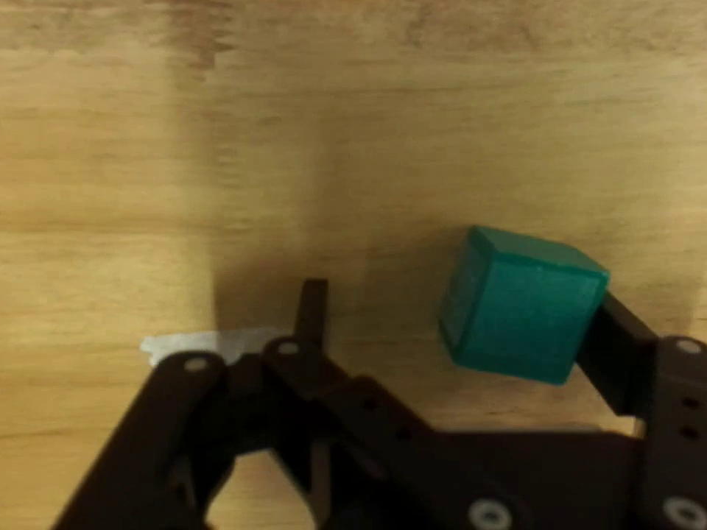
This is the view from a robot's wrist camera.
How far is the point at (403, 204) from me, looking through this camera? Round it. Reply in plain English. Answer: The camera is 6 inches from the point at (403, 204).
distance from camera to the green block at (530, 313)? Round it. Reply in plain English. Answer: It's roughly 6 inches from the lens.
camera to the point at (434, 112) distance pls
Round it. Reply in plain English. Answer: The depth is 6 inches.
